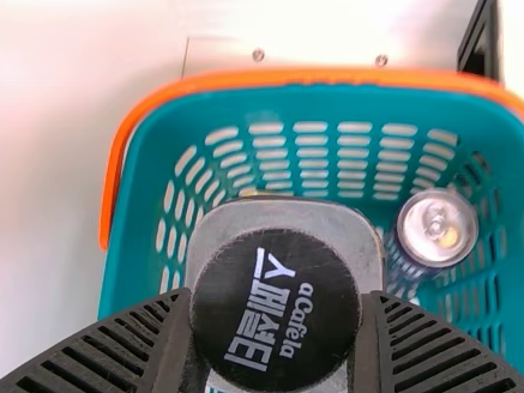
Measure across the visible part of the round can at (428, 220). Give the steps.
Actual size ≈ 5.7 cm
Opposite edges: (424, 190), (436, 272)
Apparent size = √((436 - 424)² + (272 - 190)²) = 83 px
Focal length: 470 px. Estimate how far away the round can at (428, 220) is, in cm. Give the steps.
Distance = focal length × actual size / apparent size = 470 × 5.7 / 83 = 32.3 cm
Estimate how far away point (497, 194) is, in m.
0.316
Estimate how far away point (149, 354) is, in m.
0.096
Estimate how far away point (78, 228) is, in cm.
36.4
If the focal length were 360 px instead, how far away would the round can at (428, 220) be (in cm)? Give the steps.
Distance = focal length × actual size / apparent size = 360 × 5.7 / 83 = 24.7 cm
